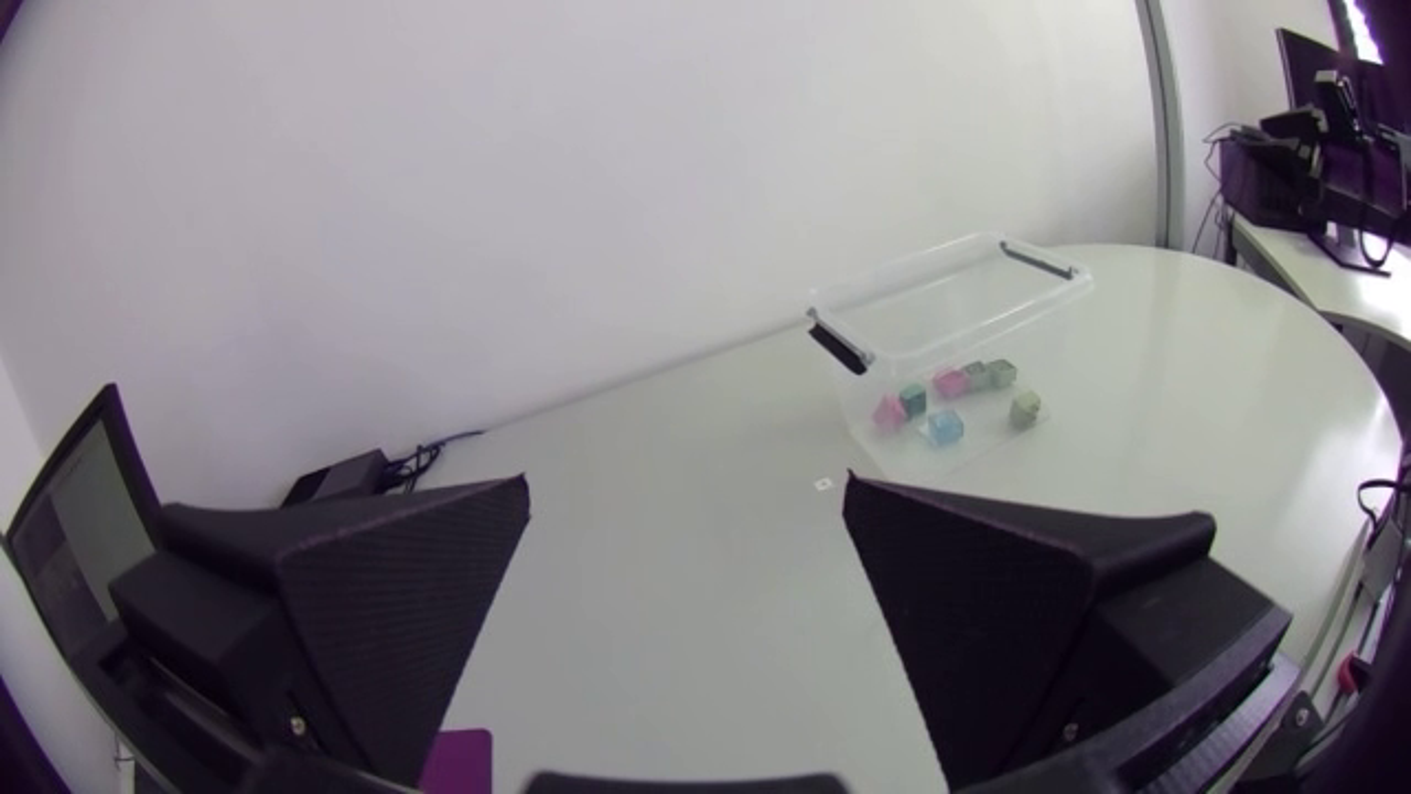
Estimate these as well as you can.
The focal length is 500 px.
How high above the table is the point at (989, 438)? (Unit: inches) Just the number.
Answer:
0.0
